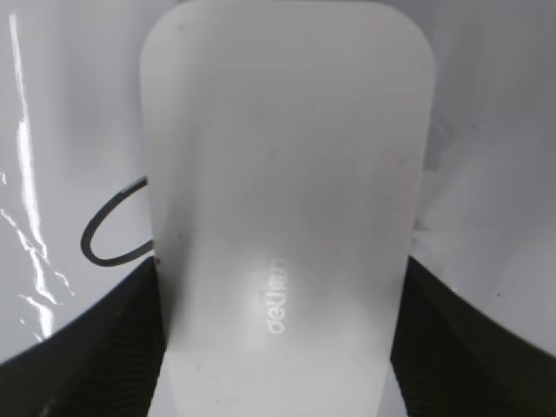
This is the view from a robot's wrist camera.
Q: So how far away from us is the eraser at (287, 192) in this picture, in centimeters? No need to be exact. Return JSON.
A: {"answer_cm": 9}
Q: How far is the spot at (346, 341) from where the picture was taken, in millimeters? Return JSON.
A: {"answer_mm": 111}
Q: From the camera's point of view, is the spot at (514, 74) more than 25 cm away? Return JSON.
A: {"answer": false}
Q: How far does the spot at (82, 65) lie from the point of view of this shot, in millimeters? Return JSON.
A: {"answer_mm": 127}
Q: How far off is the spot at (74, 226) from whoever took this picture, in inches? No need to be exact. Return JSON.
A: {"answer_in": 6}
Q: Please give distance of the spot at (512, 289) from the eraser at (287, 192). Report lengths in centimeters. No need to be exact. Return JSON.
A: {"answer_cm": 11}
